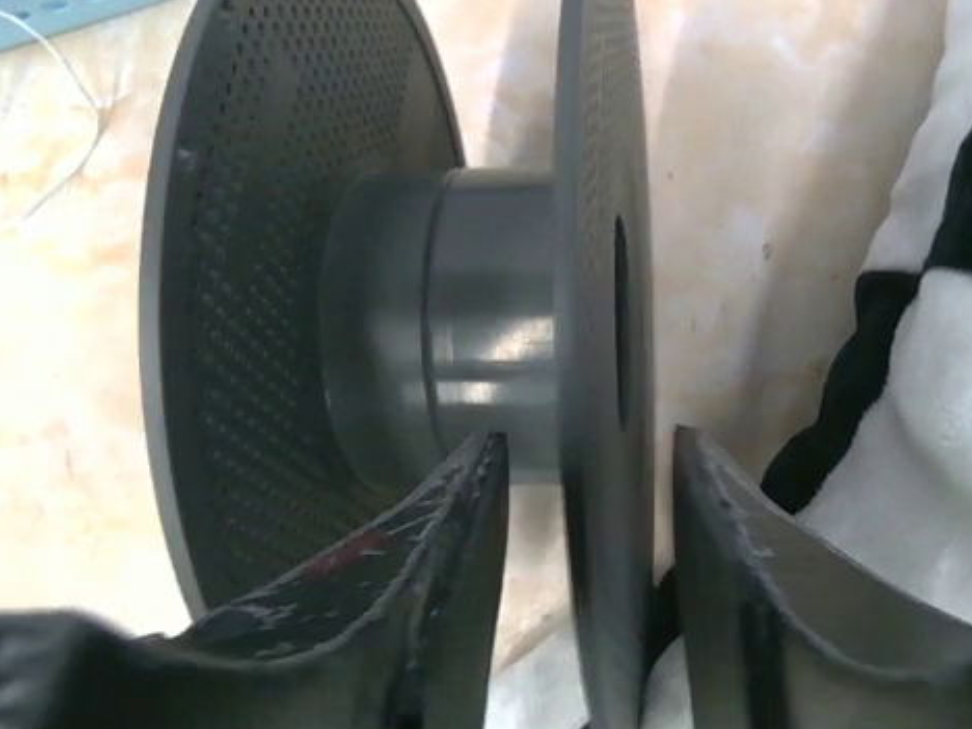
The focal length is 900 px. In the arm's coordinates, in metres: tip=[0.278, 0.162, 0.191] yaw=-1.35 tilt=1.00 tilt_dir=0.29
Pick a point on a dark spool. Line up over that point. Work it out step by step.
Dark spool: at (462, 318)
Going straight down, the gripper lands at: (589, 445)
Gap right in the image ~ -0.031 m
Gap up in the image ~ 0.026 m
Image right, in the arm's axes = (cos(yaw), sin(yaw)) = (cos(-1.35), sin(-1.35)) = (0.219, -0.976)
Image up, in the arm's axes = (-sin(yaw), cos(yaw)) = (0.976, 0.219)
Move = gap right * image right + gap up * image up = -0.031 * (0.219, -0.976) + 0.026 * (0.976, 0.219) = (0.019, 0.036) m
Goal = tip + move = (0.278, 0.162) + (0.019, 0.036) = (0.297, 0.198) m
Distance to move = sqrt(0.019**2 + 0.036**2) = 0.041 m
Lined up before moving (within 0.02 m)? 0.041 >= 0.02, so no
